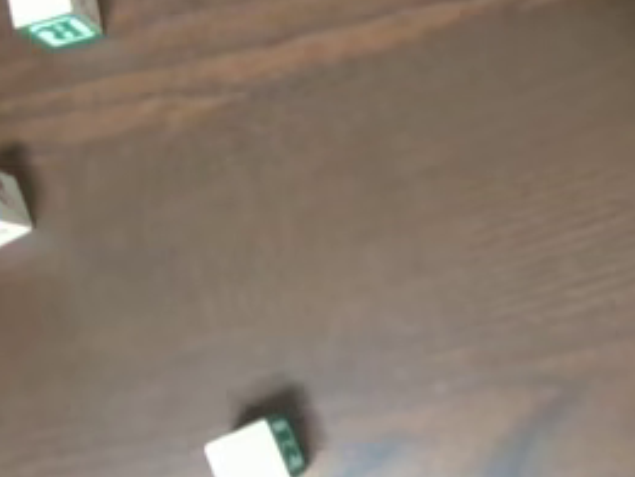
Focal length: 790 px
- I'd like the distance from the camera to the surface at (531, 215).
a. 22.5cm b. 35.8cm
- b
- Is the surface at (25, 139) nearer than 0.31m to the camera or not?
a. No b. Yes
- a
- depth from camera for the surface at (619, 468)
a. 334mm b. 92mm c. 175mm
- a
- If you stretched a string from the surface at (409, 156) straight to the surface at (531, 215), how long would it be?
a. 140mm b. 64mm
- b
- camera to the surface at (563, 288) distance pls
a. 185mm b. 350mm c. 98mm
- b
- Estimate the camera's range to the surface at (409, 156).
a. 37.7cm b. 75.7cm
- a
